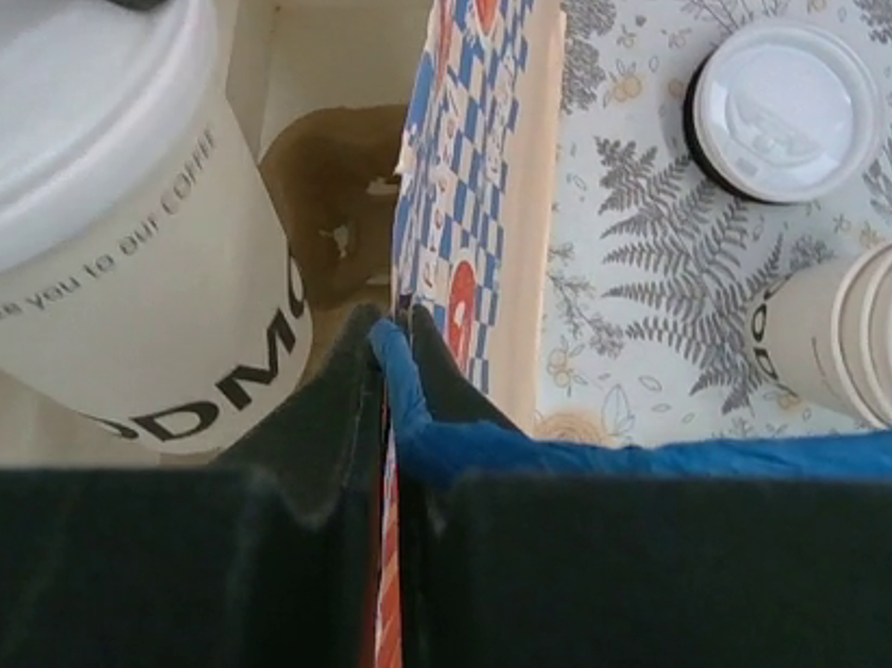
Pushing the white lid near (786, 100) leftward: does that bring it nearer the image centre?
yes
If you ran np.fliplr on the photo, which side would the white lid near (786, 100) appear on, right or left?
left
